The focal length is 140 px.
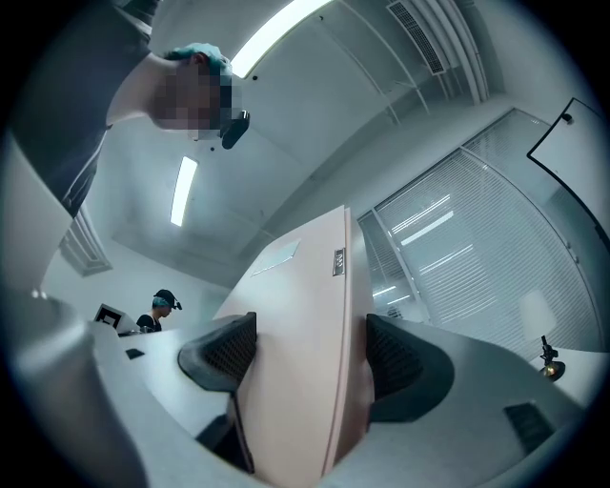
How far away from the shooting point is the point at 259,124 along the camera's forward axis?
1532mm

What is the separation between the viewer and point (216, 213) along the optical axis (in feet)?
8.35

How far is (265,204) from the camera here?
2.49 metres

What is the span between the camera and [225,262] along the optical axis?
135.81 inches

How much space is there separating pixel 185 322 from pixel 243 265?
2.01 metres

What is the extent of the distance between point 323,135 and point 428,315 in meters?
2.21

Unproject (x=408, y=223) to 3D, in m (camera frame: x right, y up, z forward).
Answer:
(0.838, 0.158, 1.036)

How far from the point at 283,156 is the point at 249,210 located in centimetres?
118.3

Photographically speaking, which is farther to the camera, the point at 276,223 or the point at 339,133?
the point at 276,223

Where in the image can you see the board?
(305, 325)

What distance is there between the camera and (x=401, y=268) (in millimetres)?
948

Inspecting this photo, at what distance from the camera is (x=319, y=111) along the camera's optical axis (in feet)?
4.76

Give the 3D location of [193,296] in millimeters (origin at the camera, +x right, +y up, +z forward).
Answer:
(-2279, -1092, 2360)

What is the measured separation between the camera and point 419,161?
1104 millimetres

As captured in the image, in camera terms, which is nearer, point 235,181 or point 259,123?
point 259,123

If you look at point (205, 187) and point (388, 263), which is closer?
point (388, 263)

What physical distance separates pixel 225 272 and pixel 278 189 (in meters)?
2.50

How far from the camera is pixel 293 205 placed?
2.64m
